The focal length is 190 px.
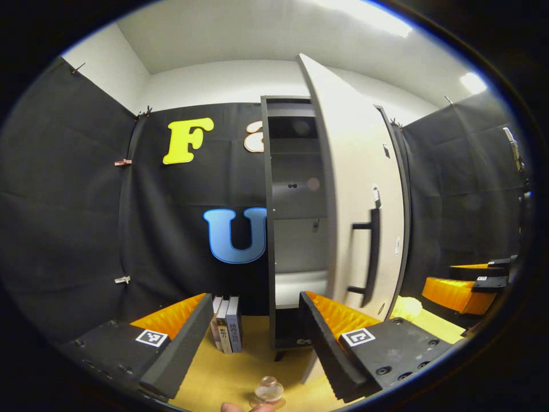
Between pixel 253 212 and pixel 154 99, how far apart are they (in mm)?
1186

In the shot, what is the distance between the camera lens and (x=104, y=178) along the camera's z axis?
61.1cm

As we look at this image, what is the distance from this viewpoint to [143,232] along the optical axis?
783 millimetres

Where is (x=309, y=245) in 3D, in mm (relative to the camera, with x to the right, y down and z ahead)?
(142, 177, 701)

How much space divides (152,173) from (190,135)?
320 millimetres

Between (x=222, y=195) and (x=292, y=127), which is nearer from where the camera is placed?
(x=292, y=127)

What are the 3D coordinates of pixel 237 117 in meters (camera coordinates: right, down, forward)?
(-0.201, -0.589, 0.933)

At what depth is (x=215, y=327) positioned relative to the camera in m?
0.468

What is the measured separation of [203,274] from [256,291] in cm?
28.6

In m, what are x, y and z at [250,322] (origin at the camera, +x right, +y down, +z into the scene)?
(-0.100, 0.659, 0.736)

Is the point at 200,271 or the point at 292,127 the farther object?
the point at 200,271

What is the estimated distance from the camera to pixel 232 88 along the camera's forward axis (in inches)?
38.51

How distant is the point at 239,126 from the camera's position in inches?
36.38

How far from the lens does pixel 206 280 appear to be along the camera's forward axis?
817mm

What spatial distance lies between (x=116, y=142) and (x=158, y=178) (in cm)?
37.7

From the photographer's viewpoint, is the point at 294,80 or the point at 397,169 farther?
the point at 294,80

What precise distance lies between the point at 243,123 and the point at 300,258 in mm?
849

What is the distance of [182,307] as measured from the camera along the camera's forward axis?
0.329 ft

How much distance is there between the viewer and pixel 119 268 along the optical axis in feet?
2.148

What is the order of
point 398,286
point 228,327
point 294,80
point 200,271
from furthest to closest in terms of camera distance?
point 294,80 > point 200,271 > point 228,327 > point 398,286

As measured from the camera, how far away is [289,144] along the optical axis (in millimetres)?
735

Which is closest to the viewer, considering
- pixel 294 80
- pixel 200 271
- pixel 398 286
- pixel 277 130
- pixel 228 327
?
pixel 398 286

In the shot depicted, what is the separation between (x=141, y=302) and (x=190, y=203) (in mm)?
774
